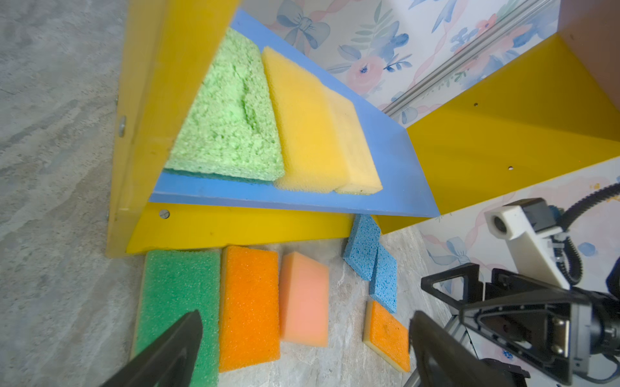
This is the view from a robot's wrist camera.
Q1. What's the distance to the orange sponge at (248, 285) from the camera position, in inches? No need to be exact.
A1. 10in

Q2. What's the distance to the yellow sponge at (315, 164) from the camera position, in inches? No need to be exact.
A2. 7in

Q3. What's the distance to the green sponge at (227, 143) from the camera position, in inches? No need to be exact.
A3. 5in

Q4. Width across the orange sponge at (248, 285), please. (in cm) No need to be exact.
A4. 7cm

